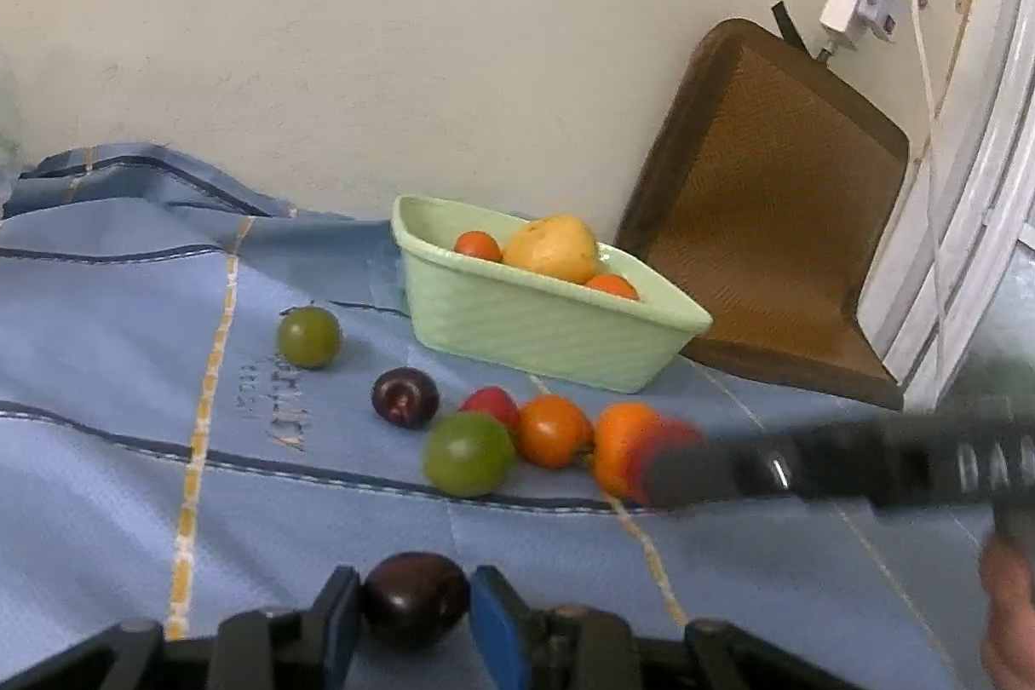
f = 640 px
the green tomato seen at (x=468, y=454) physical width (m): 0.030
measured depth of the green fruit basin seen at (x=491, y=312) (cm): 29.9
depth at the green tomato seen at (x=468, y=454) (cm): 21.3
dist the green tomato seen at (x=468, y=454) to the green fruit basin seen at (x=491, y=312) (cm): 11.0
